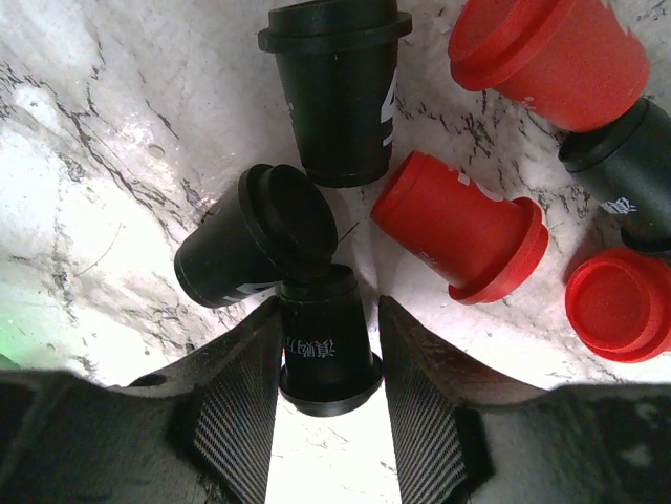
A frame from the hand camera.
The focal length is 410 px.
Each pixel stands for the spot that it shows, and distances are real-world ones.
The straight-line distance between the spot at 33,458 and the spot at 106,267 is 127 millimetres.
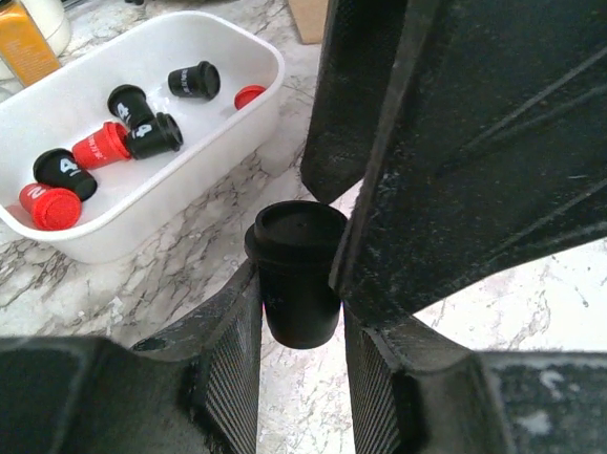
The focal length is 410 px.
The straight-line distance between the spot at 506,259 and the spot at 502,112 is 28 millimetres.
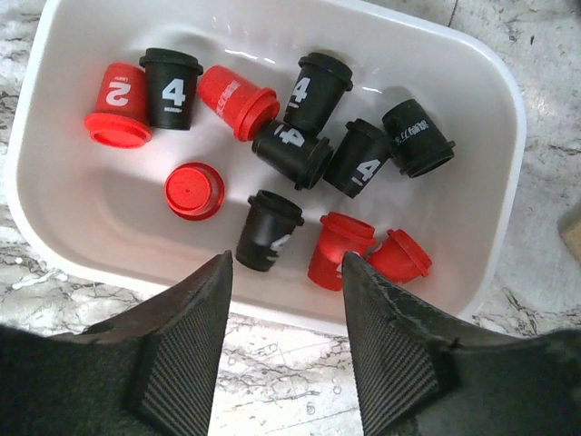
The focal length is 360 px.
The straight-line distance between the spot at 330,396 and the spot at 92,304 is 171 millimetres.
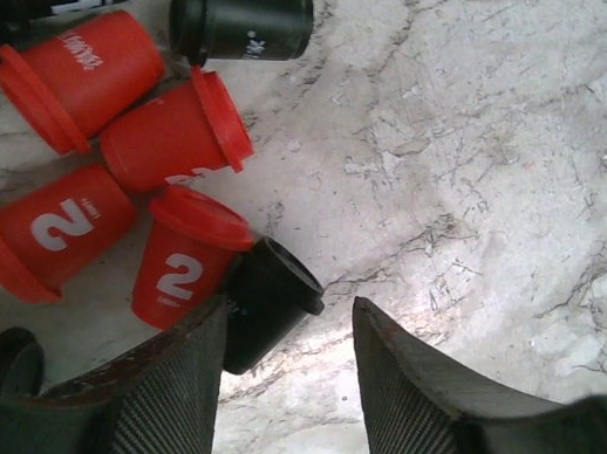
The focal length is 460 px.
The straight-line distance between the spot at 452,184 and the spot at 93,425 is 177 millimetres.
